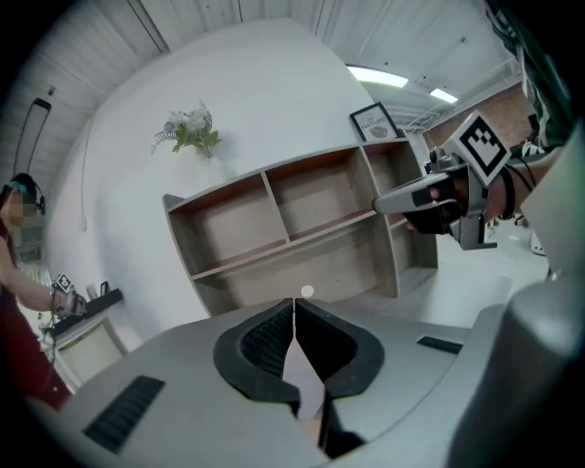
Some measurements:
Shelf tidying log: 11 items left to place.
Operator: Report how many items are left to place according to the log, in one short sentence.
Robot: There are 11 items left to place.
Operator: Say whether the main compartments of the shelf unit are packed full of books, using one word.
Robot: No
Operator: Distance from camera: which is greater, pixel column 338, row 303 or the plant seen at column 192, row 132?
Robot: Pixel column 338, row 303.
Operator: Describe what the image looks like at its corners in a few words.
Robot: Dark, with fisheye vignetting
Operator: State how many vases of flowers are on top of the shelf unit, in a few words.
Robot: One vase
